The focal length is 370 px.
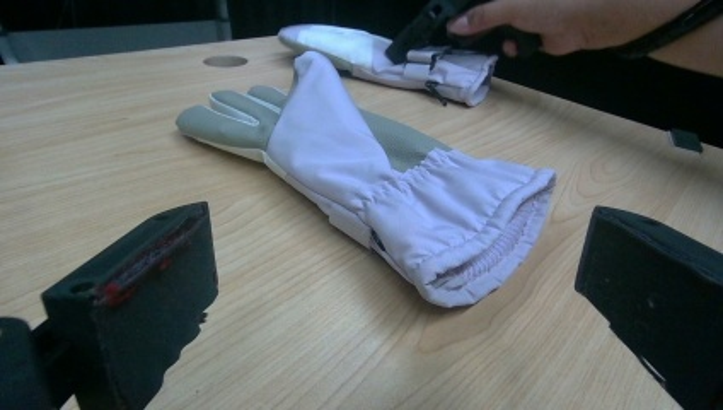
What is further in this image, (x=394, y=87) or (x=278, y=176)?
(x=394, y=87)

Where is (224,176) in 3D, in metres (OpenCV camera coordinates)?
(-0.088, -0.018, 0.236)

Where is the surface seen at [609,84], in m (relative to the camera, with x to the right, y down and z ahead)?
(0.281, -0.137, 0.416)

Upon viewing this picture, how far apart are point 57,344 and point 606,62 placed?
0.516m

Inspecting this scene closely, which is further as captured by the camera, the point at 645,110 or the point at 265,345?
the point at 645,110

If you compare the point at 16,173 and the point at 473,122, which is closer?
the point at 16,173

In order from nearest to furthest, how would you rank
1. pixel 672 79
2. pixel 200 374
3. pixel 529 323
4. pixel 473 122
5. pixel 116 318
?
pixel 116 318 → pixel 200 374 → pixel 529 323 → pixel 473 122 → pixel 672 79

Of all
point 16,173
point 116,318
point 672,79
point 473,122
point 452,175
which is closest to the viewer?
point 116,318

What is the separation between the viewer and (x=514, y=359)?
146mm

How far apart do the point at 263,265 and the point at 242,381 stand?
0.057 metres

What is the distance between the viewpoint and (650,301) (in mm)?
71

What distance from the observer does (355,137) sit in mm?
203

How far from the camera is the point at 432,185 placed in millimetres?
186

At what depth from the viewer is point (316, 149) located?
201mm

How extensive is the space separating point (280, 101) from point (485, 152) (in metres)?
0.165

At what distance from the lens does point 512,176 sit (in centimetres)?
18.5

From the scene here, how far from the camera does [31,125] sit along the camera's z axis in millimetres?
268

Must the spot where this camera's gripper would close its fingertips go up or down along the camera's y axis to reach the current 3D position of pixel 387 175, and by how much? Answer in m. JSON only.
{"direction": "up", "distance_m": 0.023}

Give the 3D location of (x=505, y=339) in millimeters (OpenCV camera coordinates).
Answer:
(60, 56, 154)

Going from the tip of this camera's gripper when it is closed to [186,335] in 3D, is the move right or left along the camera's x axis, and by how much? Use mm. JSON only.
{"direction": "left", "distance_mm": 45}

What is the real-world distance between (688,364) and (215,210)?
20.0cm

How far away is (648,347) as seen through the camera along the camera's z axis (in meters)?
0.072

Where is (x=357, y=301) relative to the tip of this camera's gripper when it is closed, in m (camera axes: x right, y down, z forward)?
(-0.012, 0.035, 0.050)

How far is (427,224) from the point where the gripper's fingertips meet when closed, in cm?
5.2

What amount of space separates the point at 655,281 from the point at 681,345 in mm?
11

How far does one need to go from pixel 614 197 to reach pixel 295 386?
0.798 feet

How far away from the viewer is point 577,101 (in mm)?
440
